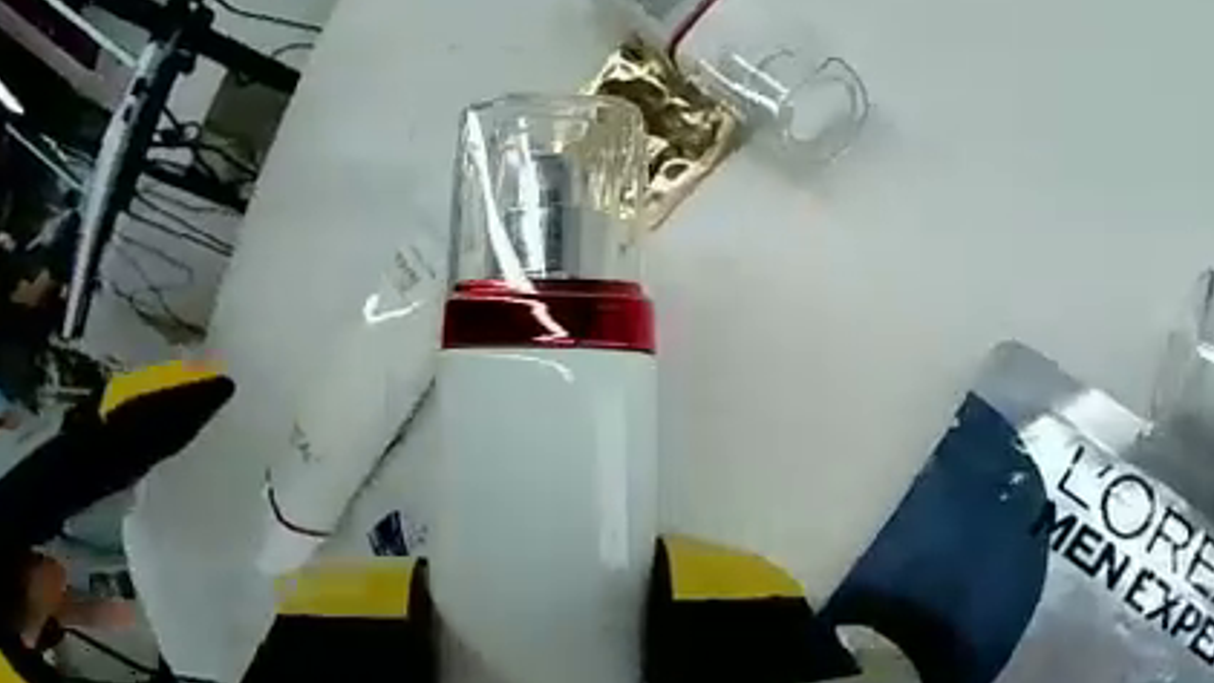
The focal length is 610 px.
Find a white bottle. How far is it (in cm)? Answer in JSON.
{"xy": [540, 537], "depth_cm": 8.5}
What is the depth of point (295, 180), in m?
0.40
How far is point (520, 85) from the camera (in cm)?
23.4
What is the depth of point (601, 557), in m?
0.09
